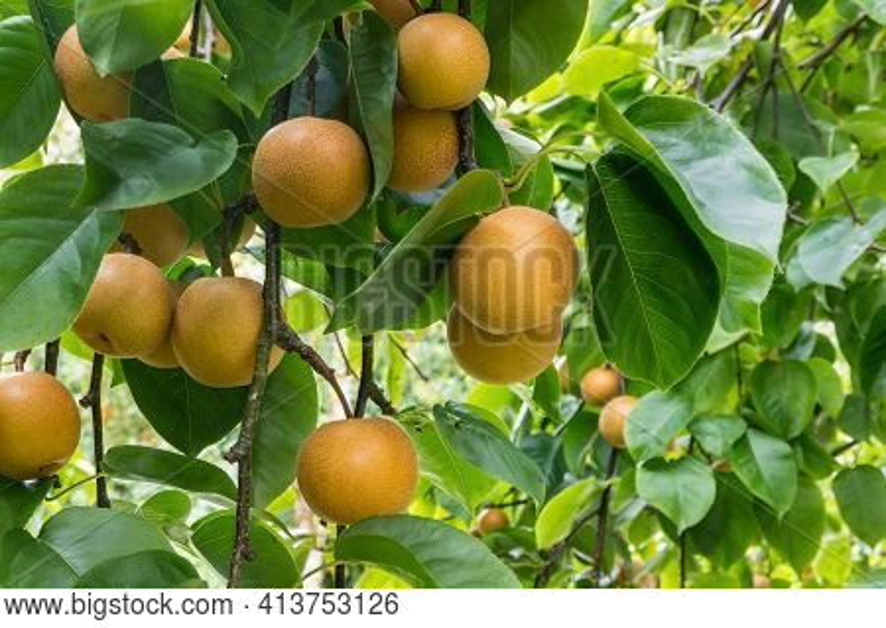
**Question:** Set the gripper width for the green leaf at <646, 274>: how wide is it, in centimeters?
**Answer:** 7.6cm

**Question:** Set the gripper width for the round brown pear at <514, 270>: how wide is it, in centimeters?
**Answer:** 7.9cm

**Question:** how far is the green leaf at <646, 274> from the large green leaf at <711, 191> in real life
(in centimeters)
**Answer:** 10.7cm

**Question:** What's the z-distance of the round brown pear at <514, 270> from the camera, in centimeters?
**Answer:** 100.6cm

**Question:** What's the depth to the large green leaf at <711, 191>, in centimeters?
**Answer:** 96.9cm

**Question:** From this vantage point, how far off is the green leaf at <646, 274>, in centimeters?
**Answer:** 106.3cm

